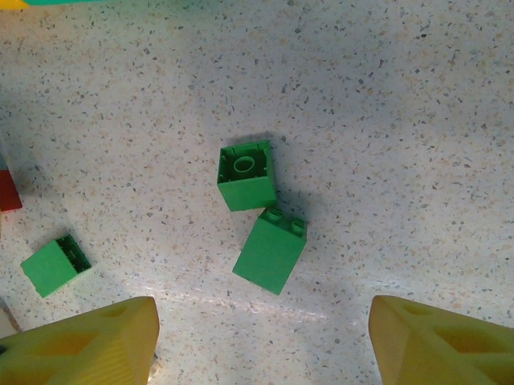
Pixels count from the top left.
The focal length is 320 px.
If the small bright green one-stud brick near [59, 261] slides right in the image, does the sideways gap between it and the green lego near [274, 246] get smaller?
A. yes
B. no
A
If an outpainting tool extended the scene outward past the green lego near [274, 246], away from the small bright green one-stud brick near [59, 261], which border would grow, right or left?
A. left
B. right
B
